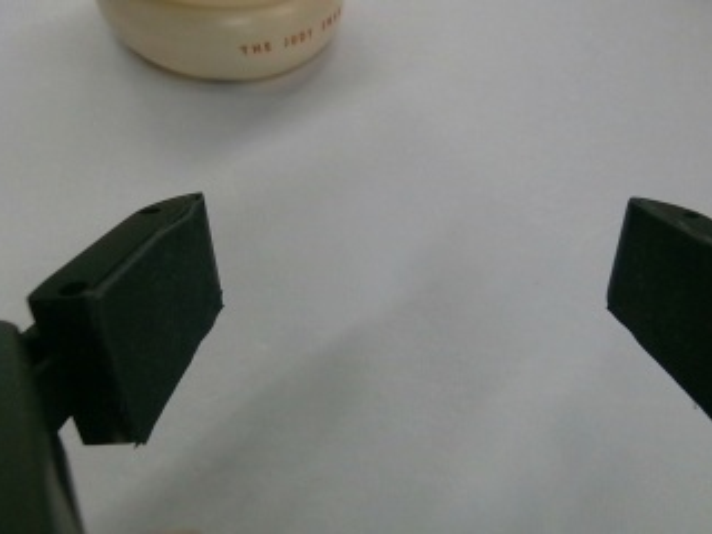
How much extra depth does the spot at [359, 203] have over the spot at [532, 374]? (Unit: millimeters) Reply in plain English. 30 mm.
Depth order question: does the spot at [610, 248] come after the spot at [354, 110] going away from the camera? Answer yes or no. No
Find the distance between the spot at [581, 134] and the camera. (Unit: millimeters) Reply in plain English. Roughly 213 mm.
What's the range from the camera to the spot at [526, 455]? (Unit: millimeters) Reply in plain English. That's 136 mm.
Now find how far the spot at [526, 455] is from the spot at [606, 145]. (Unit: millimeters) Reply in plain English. I'd say 147 mm.
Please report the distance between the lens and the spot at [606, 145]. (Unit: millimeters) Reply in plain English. 210 mm or so.
